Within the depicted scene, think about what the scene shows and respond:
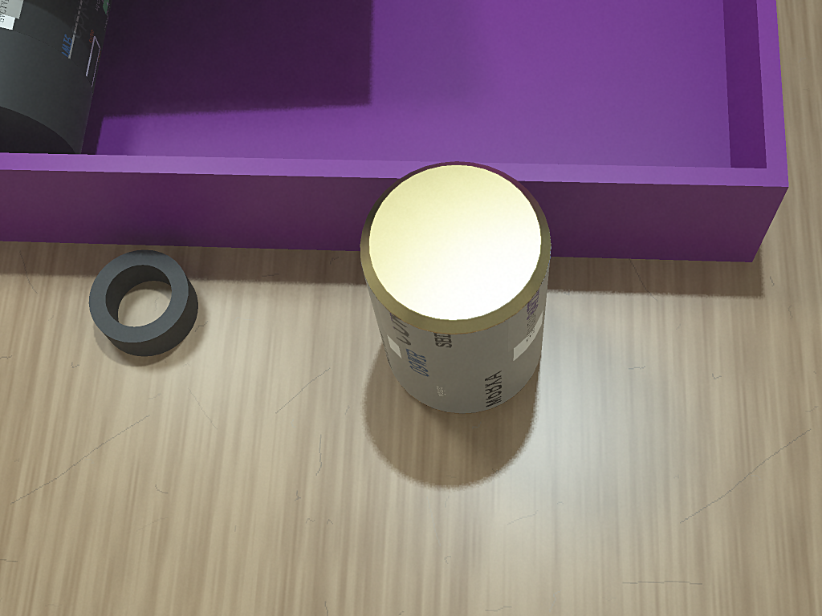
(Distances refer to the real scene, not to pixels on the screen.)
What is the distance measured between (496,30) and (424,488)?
0.814ft

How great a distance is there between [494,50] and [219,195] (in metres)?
0.175

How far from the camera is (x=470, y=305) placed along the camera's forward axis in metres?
0.423

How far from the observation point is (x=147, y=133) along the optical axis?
1.934 feet

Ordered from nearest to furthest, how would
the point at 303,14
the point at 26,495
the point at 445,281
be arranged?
the point at 445,281 → the point at 26,495 → the point at 303,14

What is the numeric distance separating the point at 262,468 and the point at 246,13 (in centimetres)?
25.4

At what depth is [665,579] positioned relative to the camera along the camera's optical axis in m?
0.486

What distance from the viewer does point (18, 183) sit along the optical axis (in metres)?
0.514

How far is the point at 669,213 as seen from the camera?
0.500 metres

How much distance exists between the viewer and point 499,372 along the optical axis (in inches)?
18.71

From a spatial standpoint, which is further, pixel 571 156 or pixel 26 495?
pixel 571 156

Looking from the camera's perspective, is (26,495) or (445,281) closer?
(445,281)

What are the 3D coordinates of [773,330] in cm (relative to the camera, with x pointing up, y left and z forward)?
(-1.0, -16.9, 52.6)

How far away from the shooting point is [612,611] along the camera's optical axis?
483 mm

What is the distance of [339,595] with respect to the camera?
494 millimetres

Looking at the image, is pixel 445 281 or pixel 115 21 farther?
pixel 115 21

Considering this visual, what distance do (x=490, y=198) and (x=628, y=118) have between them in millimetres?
163

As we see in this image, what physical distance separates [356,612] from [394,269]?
160 mm

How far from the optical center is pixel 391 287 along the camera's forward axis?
16.85 inches

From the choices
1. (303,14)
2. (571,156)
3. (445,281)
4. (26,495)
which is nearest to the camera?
(445,281)

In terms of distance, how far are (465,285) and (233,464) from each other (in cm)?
16.1

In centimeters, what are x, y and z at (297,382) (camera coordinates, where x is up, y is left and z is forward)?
(-3.5, 5.4, 53.3)

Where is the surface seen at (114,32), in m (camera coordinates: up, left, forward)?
(0.151, 0.162, 0.616)
